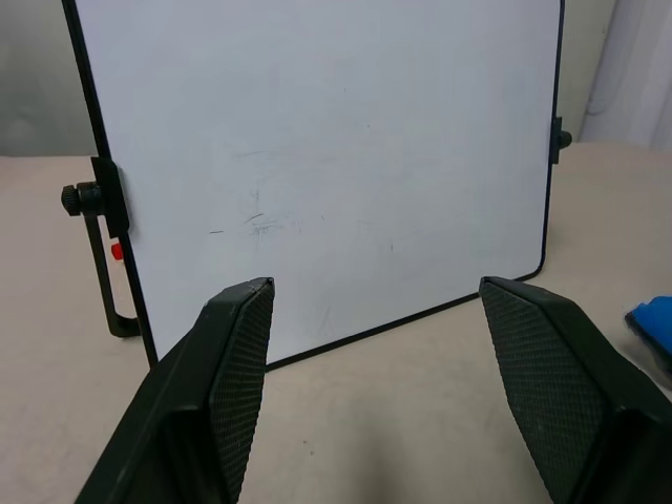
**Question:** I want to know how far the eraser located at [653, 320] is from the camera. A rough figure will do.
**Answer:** about 21 centimeters

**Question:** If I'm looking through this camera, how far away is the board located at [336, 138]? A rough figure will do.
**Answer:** about 21 centimeters

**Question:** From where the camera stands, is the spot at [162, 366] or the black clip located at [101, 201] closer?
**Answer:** the spot at [162, 366]

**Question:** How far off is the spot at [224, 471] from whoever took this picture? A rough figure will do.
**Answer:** about 7 centimeters

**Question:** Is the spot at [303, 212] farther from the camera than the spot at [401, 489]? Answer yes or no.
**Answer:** yes

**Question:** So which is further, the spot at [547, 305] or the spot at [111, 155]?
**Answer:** the spot at [111, 155]

